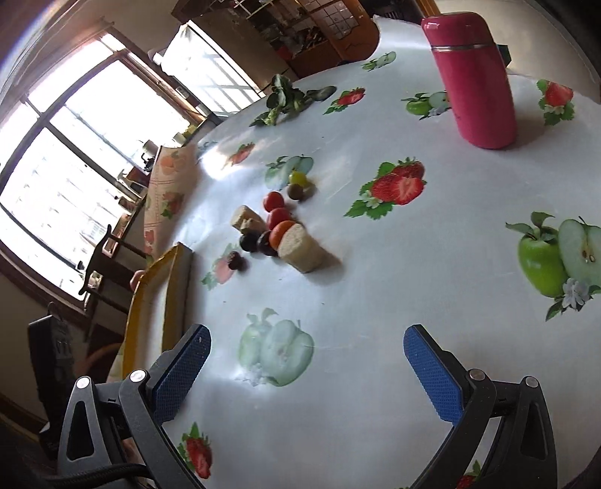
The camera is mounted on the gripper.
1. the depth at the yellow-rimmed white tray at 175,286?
34.0 centimeters
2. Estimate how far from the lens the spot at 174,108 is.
129.5 centimeters
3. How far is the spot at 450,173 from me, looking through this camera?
17.1 centimeters
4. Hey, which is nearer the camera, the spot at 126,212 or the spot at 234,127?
the spot at 234,127
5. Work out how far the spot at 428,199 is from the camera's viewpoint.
17.4 centimeters
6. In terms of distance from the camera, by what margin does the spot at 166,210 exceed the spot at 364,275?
38.4 centimeters
